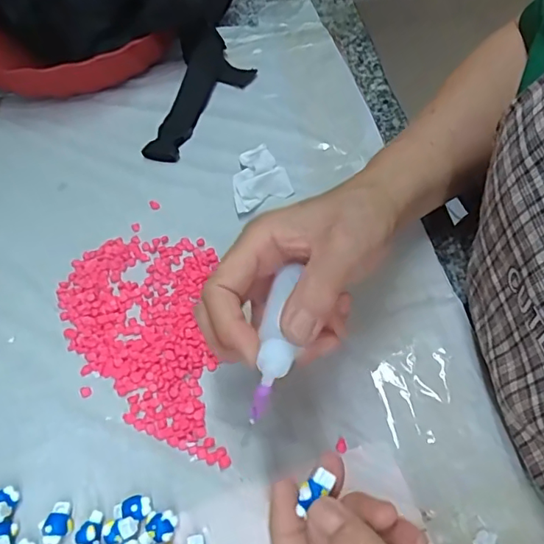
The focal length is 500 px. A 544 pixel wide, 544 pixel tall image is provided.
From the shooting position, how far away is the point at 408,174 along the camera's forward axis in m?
0.295

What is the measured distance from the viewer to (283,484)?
0.752 ft

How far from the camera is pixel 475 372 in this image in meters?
0.308

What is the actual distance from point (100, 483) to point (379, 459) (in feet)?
0.540

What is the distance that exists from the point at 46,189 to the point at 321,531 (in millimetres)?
367

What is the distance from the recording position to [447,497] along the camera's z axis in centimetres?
27.4

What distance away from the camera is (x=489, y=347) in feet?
0.926

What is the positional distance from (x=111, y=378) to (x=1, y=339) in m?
0.095

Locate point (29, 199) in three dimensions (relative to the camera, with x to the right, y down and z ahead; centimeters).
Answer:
(-20.4, -6.0, 44.1)

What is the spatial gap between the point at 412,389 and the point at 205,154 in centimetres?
26.3

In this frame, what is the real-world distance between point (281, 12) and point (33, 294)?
407 mm

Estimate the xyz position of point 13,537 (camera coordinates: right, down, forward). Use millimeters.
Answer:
(-143, 148, 289)

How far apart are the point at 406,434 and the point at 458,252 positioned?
147 millimetres

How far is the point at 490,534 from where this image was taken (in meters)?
0.258

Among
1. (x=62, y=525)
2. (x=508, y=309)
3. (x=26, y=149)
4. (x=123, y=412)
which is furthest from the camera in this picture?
(x=26, y=149)

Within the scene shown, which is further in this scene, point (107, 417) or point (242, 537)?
point (107, 417)

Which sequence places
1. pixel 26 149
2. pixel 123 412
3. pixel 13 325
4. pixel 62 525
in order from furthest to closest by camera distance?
pixel 26 149, pixel 13 325, pixel 123 412, pixel 62 525

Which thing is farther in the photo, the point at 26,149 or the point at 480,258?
the point at 26,149

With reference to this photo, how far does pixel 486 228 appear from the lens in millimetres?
277

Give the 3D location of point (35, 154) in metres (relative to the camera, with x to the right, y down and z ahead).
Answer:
(-0.212, -0.106, 0.472)

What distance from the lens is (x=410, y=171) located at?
29.6 cm

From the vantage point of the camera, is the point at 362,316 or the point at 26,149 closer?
the point at 362,316

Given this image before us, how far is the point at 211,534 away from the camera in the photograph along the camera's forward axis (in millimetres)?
277
